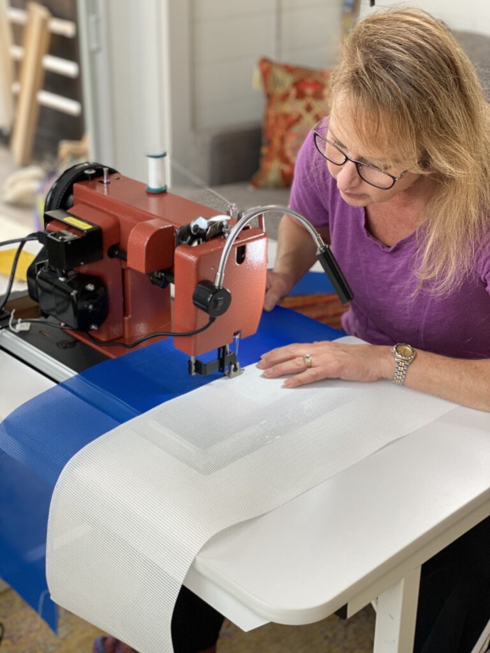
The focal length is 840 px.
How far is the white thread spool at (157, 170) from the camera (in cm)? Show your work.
Edge pixels: (155, 154), (157, 194)
Actual size ≈ 6.7 cm
Size in pixels = √((157 - 155)² + (194 - 154)²) = 40 px
Distance = focal length · actual size / size in pixels = 840 · 6.7 / 40 = 140.7 cm
